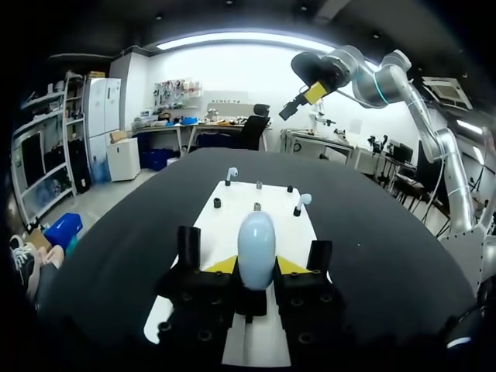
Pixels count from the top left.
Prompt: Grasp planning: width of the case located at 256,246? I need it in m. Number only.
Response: 0.023

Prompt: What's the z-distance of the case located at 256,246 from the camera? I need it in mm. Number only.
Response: 92

